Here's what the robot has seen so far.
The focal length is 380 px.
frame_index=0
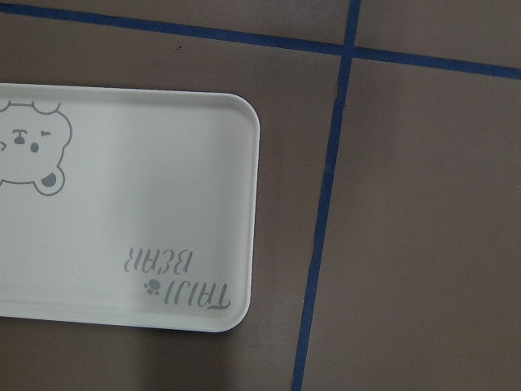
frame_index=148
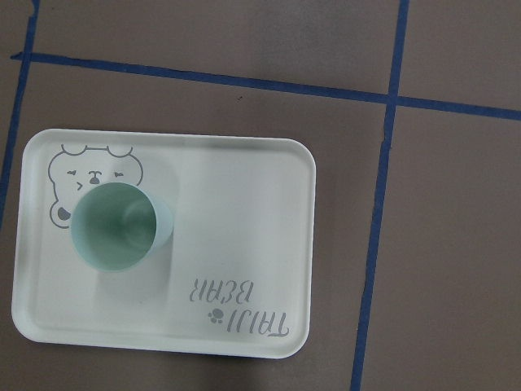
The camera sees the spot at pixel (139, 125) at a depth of 40.5 centimetres.
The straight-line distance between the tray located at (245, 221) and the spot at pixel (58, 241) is 20.0 centimetres.
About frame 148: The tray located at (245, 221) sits 39.5 centimetres from the camera.
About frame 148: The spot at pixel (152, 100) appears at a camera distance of 40.6 centimetres.
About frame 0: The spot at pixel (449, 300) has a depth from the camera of 35.8 centimetres.
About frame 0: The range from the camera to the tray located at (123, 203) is 36.4 centimetres.
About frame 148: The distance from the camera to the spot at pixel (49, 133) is 39.7 centimetres.
